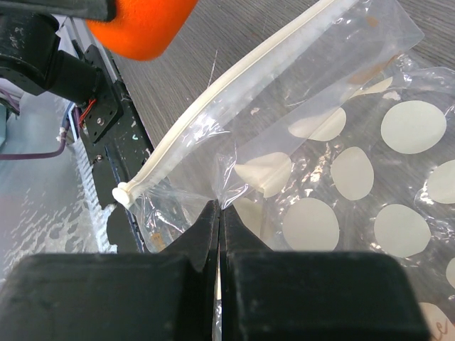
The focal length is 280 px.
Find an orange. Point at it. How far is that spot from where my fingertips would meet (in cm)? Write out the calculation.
Where the fingertips would meet: at (219, 207), depth ≈ 14.9 cm
Orange: at (144, 28), depth ≈ 14.8 cm
Forward = object depth - fingertip depth = 14.8 - 14.9 = -0.1 cm
Right of the fingertips ≈ -4.0 cm
Down from the fingertips ≈ -9.5 cm
Distance = √(forward² + right² + down²) = √((-0.1)² + (-4.0)² + (-9.5)²) = 10.3 cm
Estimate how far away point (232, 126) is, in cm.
25.1
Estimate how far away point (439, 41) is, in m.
0.176
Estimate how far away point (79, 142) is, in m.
0.435
